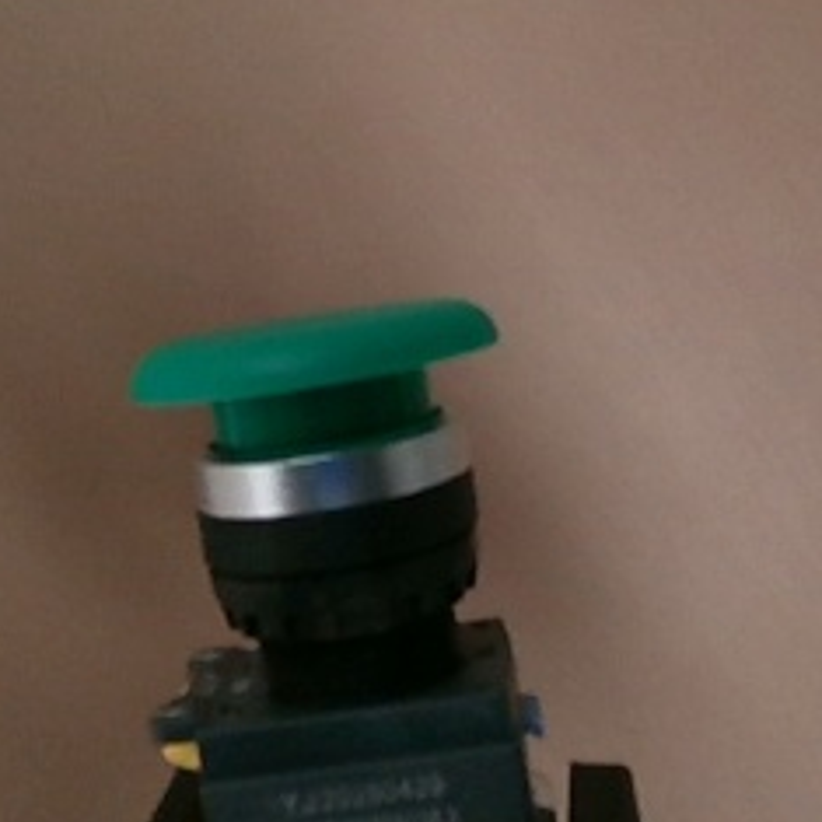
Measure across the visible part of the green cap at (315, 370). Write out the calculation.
Physical size ≈ 1.3 cm
Opposite edges: (307, 320), (330, 451)
Apparent size = √((330 - 307)² + (451 - 320)²) = 133 px
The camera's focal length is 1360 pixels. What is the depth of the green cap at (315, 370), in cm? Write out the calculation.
Distance = focal length · physical size / apparent size = 1360 · 1.3 / 133 = 13.3 cm
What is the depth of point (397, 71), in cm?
29.9
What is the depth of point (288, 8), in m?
0.298
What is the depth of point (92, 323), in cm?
29.8
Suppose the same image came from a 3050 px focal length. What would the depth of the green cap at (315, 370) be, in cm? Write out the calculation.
Distance = focal length · physical size / apparent size = 3050 · 1.3 / 133 = 29.8 cm
